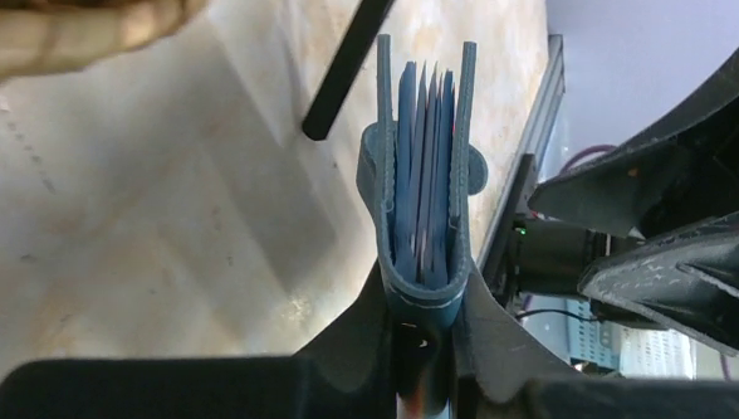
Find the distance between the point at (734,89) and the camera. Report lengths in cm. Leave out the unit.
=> 20.8
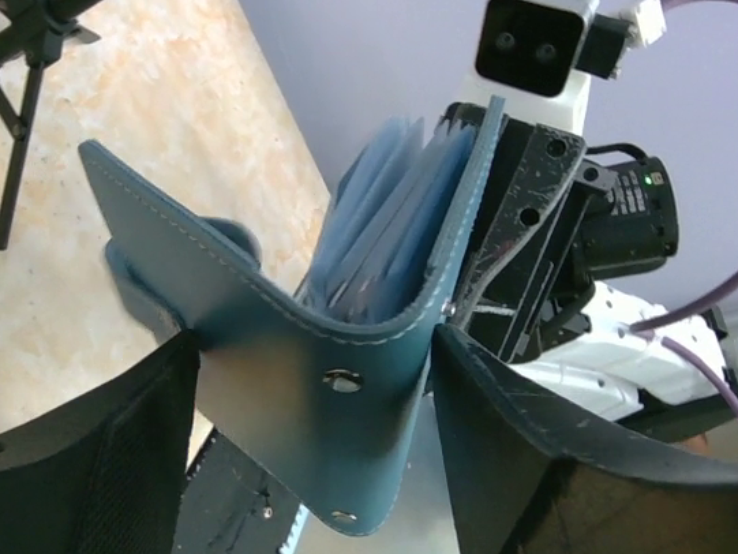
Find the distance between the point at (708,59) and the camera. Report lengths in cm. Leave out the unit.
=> 60.8
